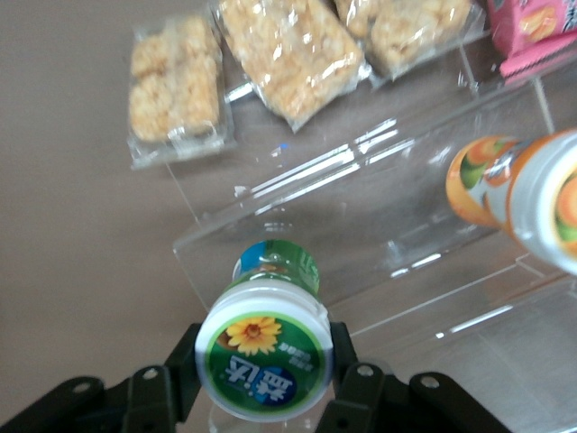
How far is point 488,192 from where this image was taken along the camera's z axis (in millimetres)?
160

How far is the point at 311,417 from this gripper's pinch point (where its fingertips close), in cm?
15.9

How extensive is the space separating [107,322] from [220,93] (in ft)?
0.756

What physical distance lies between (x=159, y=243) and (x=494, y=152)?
25.8 centimetres

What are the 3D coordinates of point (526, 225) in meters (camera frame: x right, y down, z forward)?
(0.088, 0.003, 0.130)

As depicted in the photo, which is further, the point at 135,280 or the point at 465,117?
the point at 135,280

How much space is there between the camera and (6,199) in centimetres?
29.7

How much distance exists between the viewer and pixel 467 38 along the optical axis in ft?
0.720

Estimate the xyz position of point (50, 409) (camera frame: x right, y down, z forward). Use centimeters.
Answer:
(-6.3, 5.0, 9.0)

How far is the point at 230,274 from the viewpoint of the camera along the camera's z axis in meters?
0.302

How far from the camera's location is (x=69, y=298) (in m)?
0.312

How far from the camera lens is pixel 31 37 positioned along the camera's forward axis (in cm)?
27.3

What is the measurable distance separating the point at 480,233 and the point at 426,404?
0.786 ft

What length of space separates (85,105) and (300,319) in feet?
0.867

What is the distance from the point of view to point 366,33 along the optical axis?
0.231m

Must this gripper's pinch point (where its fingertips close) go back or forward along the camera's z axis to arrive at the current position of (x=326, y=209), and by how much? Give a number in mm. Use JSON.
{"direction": "forward", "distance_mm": 138}

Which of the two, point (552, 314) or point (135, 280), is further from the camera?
point (135, 280)

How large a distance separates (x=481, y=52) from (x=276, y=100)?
0.530 feet

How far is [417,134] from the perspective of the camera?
0.279 m

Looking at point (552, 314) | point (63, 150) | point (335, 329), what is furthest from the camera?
point (63, 150)

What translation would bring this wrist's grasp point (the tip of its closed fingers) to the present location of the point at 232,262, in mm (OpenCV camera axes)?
(-42, -14, 146)

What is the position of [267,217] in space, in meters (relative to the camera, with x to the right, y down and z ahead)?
(-0.021, 0.001, 0.294)

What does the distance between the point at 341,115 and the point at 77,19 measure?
0.723ft

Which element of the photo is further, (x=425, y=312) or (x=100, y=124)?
(x=425, y=312)

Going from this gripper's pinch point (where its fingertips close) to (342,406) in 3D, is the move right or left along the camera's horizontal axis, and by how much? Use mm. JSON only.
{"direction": "right", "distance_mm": 22}

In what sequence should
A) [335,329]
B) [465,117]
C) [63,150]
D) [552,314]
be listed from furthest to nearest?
[63,150] > [465,117] > [552,314] > [335,329]

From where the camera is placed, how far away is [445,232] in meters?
0.293
